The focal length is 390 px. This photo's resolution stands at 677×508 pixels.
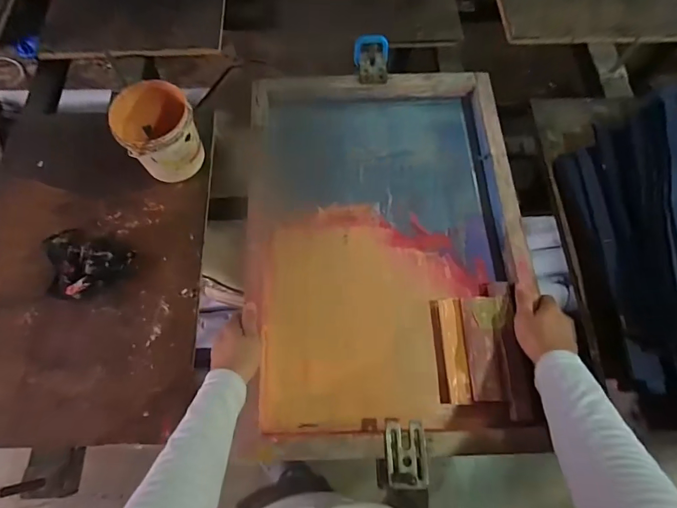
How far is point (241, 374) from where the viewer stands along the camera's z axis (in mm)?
524

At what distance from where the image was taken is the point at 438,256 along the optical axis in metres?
0.671

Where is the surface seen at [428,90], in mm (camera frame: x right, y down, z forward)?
(175, -322, 787)

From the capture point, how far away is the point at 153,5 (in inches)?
35.65

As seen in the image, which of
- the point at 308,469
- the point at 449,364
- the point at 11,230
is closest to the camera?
the point at 449,364

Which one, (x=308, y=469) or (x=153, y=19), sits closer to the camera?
(x=153, y=19)

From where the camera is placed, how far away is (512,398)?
1.887 feet

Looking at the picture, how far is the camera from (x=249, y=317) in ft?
1.885

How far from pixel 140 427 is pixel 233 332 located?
192 millimetres

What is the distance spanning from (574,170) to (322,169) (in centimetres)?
43.5

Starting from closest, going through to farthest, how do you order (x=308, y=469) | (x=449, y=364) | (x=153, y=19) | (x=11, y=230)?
1. (x=449, y=364)
2. (x=11, y=230)
3. (x=153, y=19)
4. (x=308, y=469)

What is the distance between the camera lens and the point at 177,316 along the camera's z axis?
2.040ft

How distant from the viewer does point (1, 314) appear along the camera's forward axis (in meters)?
0.613

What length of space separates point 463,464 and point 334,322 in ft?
3.378

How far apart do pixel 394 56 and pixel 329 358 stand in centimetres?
147.2

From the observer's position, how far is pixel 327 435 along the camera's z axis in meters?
0.539

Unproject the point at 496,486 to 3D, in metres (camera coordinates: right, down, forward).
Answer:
(0.484, 0.717, 1.246)

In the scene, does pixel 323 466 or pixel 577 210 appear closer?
pixel 577 210

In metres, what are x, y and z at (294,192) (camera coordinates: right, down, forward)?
(-0.079, -0.109, 0.691)

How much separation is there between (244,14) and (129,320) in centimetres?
93.6

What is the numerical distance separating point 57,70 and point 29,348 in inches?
28.03

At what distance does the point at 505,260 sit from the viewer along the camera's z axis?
665 millimetres
